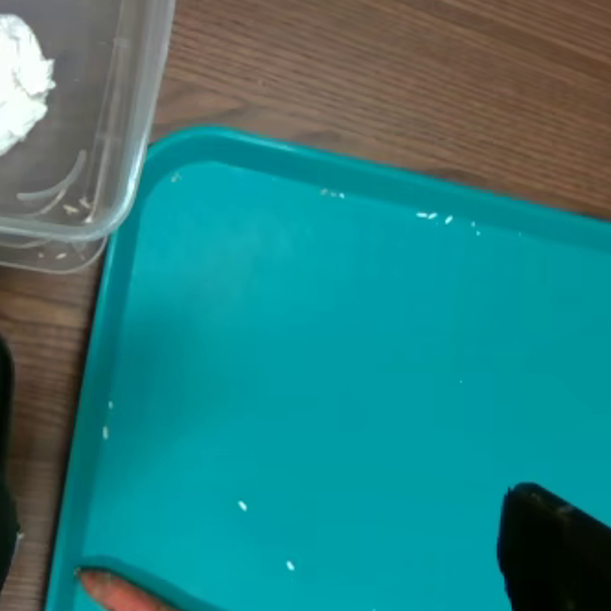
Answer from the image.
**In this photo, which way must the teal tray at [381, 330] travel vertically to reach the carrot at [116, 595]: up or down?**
Down

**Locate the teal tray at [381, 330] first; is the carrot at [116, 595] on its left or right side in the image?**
Left

